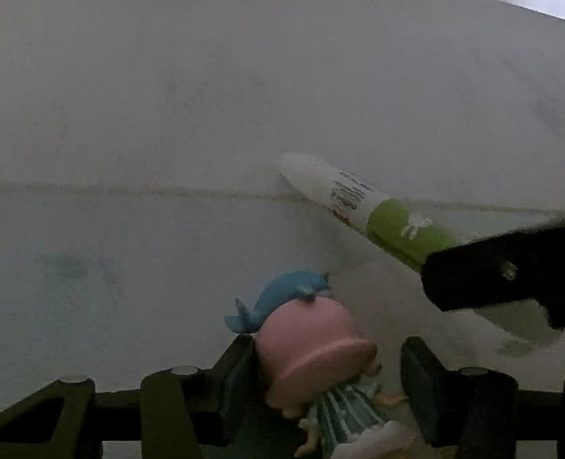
true distance point <228, 429> to the figurine near <318, 364>: 0.037 m.
true distance point <122, 278> to point <7, 363>: 0.055 m.
true distance point <427, 312> to point <422, 355>: 0.069 m.
true distance point <381, 302> to point <350, 355>: 0.059 m.
the figurine near <318, 364> camera distance: 0.132 m.
depth at point <422, 355>: 0.123 m.
